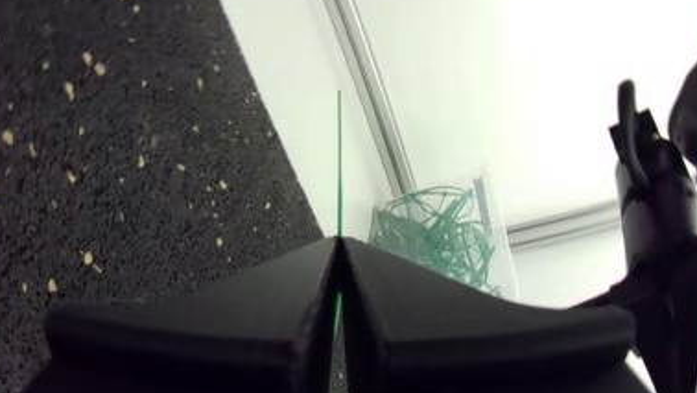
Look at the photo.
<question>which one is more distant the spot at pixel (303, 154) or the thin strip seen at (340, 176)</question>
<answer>thin strip seen at (340, 176)</answer>
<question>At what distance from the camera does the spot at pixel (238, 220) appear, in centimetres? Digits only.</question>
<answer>25.9</answer>
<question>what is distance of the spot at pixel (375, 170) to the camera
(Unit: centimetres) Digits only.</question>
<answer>68.0</answer>
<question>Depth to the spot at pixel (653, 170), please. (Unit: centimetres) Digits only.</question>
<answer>20.2</answer>
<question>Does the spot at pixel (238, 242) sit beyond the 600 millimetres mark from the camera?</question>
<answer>no</answer>
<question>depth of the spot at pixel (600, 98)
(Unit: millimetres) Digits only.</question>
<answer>642</answer>
